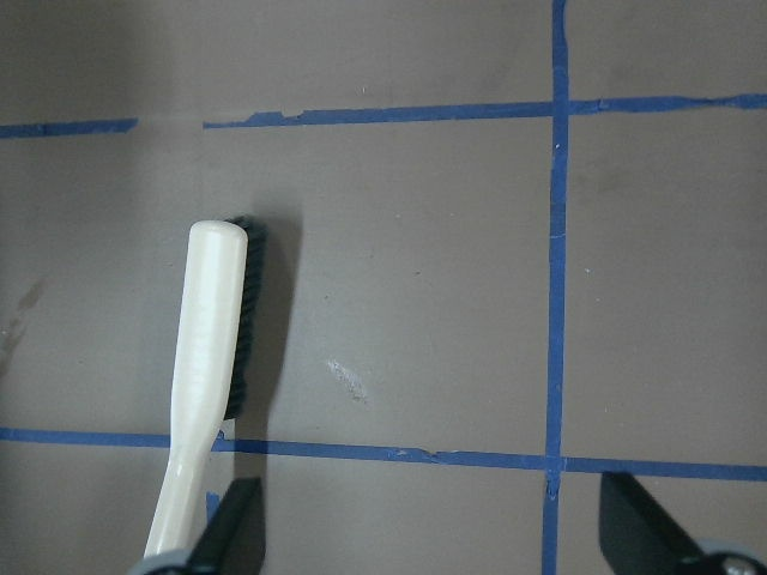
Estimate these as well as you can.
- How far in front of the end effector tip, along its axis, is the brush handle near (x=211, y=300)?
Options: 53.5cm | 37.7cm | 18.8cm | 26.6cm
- 18.8cm
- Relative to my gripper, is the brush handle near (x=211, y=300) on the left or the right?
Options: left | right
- left
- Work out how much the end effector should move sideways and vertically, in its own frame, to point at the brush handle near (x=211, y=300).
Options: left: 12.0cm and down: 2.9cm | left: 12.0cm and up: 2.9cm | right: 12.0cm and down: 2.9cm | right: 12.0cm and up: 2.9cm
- left: 12.0cm and up: 2.9cm
